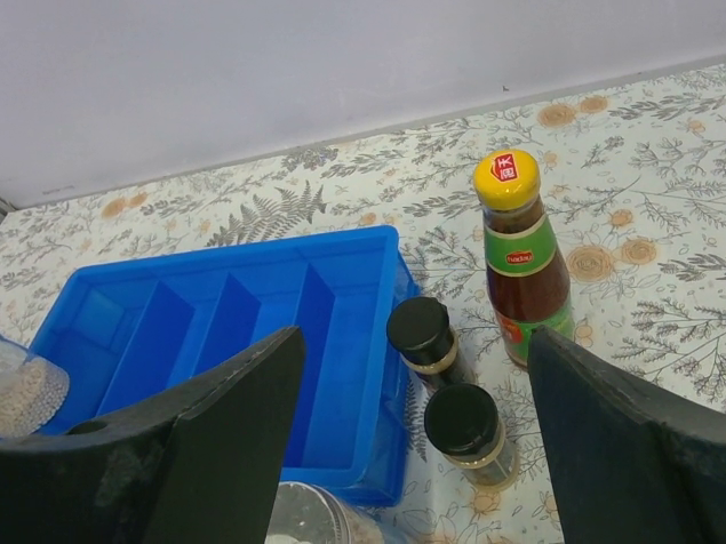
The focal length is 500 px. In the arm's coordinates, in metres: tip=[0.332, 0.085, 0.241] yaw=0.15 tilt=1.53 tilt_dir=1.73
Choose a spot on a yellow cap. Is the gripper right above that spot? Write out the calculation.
Yellow cap: at (507, 172)
Spot straight below the gripper: (523, 508)
Error right in the image ≈ 0.033 m (as if seen from straight overhead; perspective puts the point's pixel left of the landing spot)
Error up in the image ≈ 0.113 m
Image right, in the arm's axes = (cos(yaw), sin(yaw)) = (cos(0.15), sin(0.15)) = (0.989, 0.149)
Image up, in the arm's axes = (-sin(yaw), cos(yaw)) = (-0.149, 0.989)
Move = error right × image right + error up × image up = 0.033 × (0.989, 0.149) + 0.113 × (-0.149, 0.989) = (0.016, 0.117) m
Target = tip + move = (0.332, 0.085) + (0.016, 0.117) = (0.348, 0.202) m
Length of the move = √(0.016² + 0.117²) = 0.118 m
Lined up (within 0.02 m)? 0.118 ≥ 0.02, so no
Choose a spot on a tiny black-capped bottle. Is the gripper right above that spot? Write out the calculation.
Tiny black-capped bottle: at (423, 338)
Spot straight below the gripper: (523, 508)
Error right in the image ≈ -0.036 m
Error up in the image ≈ 0.077 m
Image right, in the arm's axes = (cos(yaw), sin(yaw)) = (cos(0.15), sin(0.15)) = (0.989, 0.149)
Image up, in the arm's axes = (-sin(yaw), cos(yaw)) = (-0.149, 0.989)
Move = error right × image right + error up × image up = -0.036 × (0.989, 0.149) + 0.077 × (-0.149, 0.989) = (-0.047, 0.071) m
Target = tip + move = (0.332, 0.085) + (-0.047, 0.071) = (0.285, 0.156) m
Length of the move = √((-0.047)² + 0.071²) = 0.085 m
Lined up (within 0.02 m)? 0.085 ≥ 0.02, so no
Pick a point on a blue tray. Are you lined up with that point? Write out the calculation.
Blue tray: at (153, 318)
Spot straight below the gripper: (523, 508)
Error right in the image ≈ -0.317 m
Error up in the image ≈ 0.175 m
Image right, in the arm's axes = (cos(yaw), sin(yaw)) = (cos(0.15), sin(0.15)) = (0.989, 0.149)
Image up, in the arm's axes = (-sin(yaw), cos(yaw)) = (-0.149, 0.989)
Move = error right × image right + error up × image up = -0.317 × (0.989, 0.149) + 0.175 × (-0.149, 0.989) = (-0.340, 0.126) m
Target = tip + move = (0.332, 0.085) + (-0.340, 0.126) = (-0.008, 0.211) m
Length of the move = √((-0.340)² + 0.126²) = 0.363 m
Lined up (within 0.02 m)? 0.363 ≥ 0.02, so no
